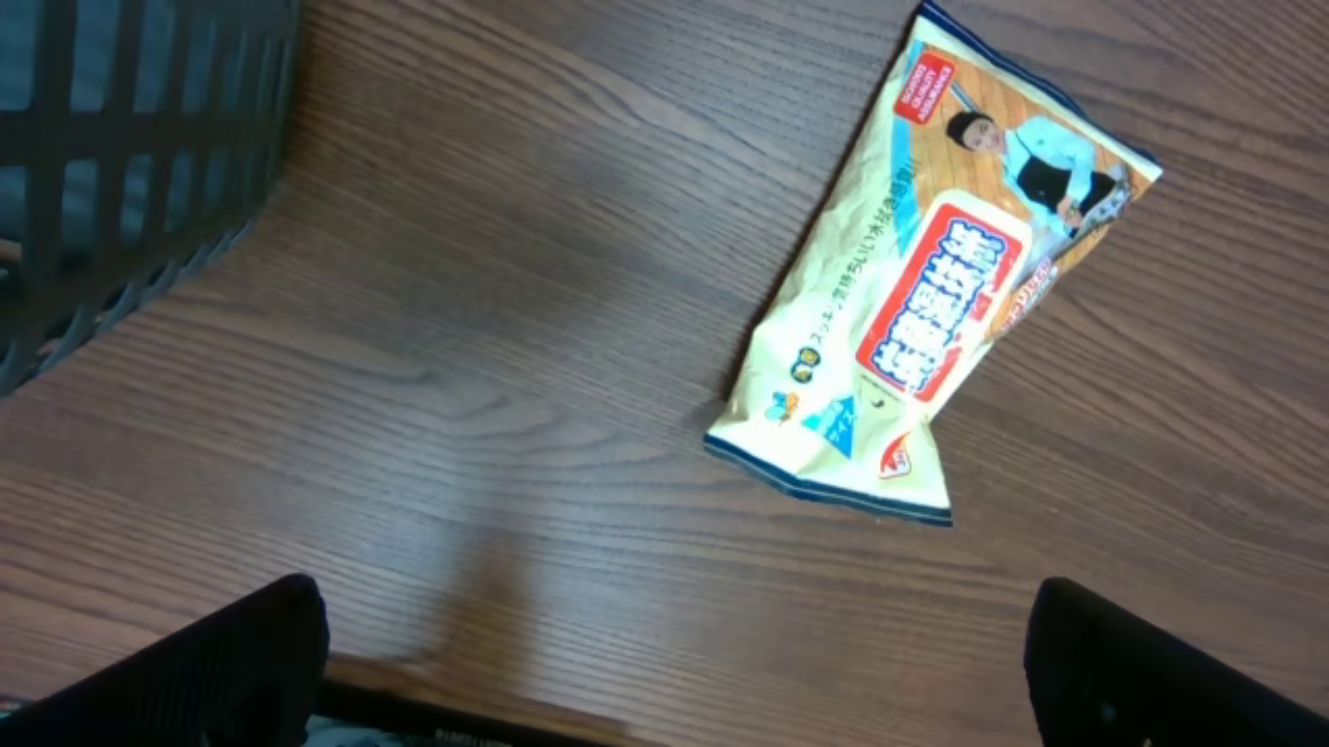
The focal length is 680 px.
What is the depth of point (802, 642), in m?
0.419
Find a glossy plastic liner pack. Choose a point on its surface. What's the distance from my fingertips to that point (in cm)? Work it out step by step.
Where the fingertips would meet: at (660, 614), depth ≈ 9.5 cm
Glossy plastic liner pack: at (985, 187), depth ≈ 30.3 cm
Forward = object depth - fingertip depth = 30.3 - 9.5 = 20.8 cm
Right of the fingertips ≈ 14.4 cm
Down from the fingertips ≈ -11.9 cm
Straight-line distance = √(forward² + right² + down²) = √(20.8² + 14.4² + (-11.9)²) = 28.0 cm
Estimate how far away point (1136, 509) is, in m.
0.419
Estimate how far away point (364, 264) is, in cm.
31.2
